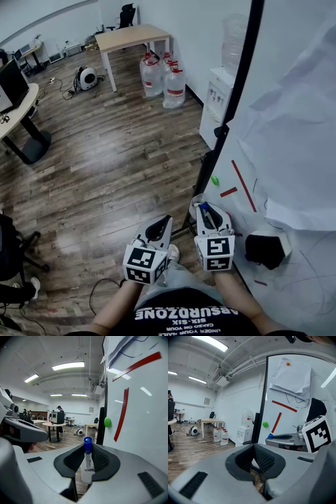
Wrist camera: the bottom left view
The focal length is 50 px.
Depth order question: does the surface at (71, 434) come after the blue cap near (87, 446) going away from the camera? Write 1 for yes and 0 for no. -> 1
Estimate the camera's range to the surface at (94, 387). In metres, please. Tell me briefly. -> From the lens, the surface at (94, 387) is about 2.586 m away.
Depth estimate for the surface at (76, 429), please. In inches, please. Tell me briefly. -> From where the picture was taken, the surface at (76, 429) is about 156.2 in away.
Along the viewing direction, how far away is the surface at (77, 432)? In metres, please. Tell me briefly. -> The depth of the surface at (77, 432) is 2.816 m.
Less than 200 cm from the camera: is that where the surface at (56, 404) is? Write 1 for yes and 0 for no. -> 0
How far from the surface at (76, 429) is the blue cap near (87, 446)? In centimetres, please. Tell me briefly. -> Going straight from the blue cap near (87, 446) to the surface at (76, 429) covers 399.4 cm.
